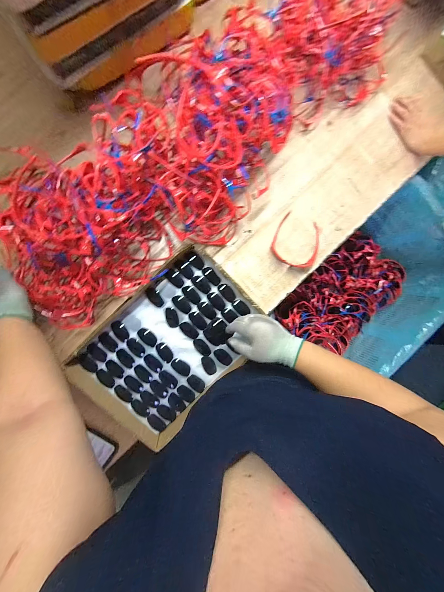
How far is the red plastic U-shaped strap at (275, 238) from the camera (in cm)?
59.9
